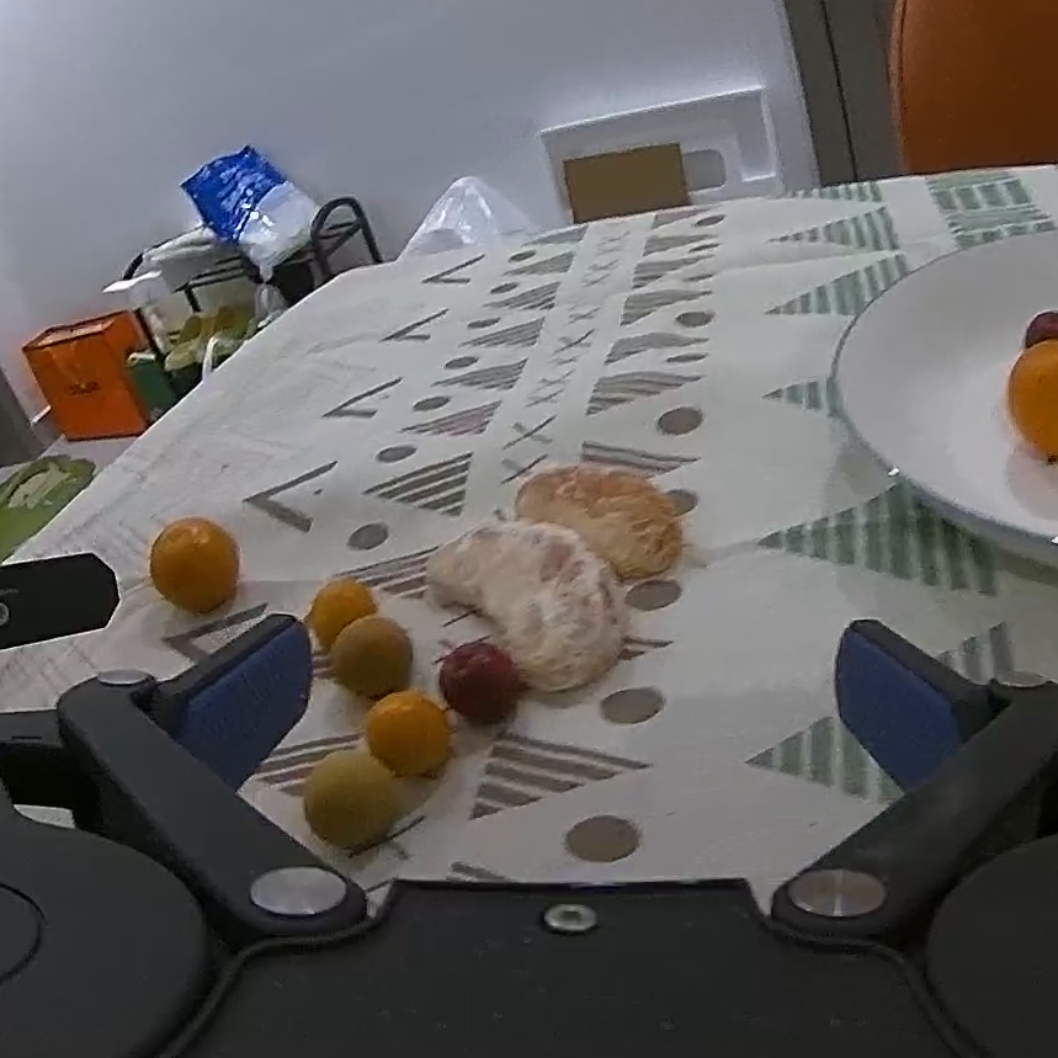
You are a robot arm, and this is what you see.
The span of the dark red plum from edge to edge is 3cm.
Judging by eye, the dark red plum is 26cm from the camera.
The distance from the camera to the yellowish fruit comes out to 23cm.
